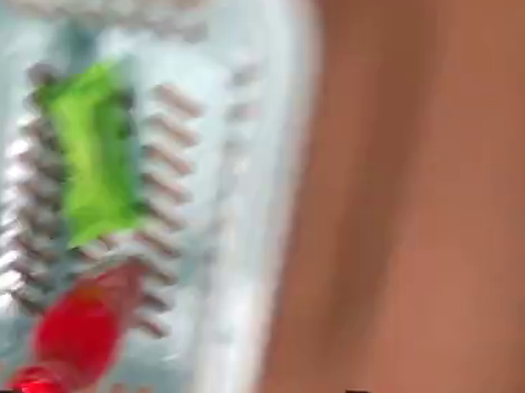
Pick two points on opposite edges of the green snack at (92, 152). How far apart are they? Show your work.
Physical size ~ 11.2 cm
Edge pixels: (75, 77), (110, 232)
Apparent size = sqrt((110 - 75)**2 + (232 - 77)**2) = 159 px
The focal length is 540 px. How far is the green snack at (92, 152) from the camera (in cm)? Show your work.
Depth = focal length * physical size / apparent size = 540 * 11.2 / 159 = 38.0 cm
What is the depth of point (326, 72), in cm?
39.0
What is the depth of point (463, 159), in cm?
39.8
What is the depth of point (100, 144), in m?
0.372
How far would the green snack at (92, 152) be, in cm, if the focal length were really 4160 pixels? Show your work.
Depth = focal length * physical size / apparent size = 4160 * 11.2 / 159 = 293.0 cm
